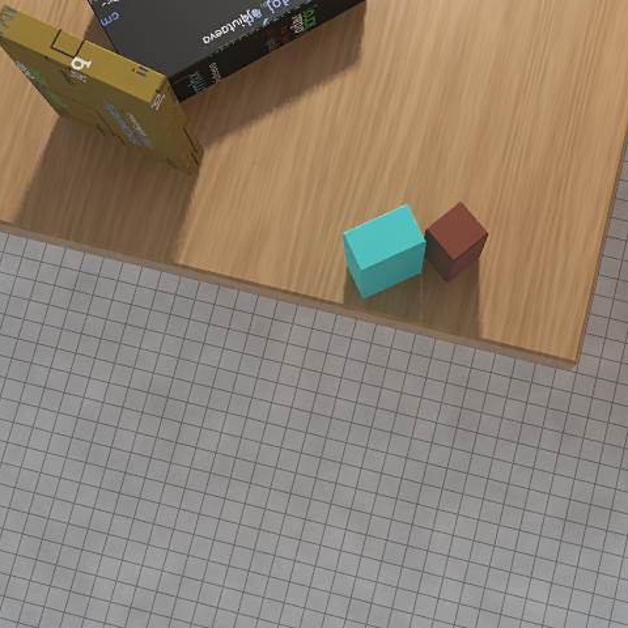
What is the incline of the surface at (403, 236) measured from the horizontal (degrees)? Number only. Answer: 0
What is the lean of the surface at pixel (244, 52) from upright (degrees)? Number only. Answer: 0
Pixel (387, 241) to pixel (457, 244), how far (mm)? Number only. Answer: 39
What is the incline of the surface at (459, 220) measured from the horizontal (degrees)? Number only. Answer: 0
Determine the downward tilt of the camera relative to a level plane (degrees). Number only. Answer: 80
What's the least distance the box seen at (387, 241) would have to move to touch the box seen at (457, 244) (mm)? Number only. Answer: 5
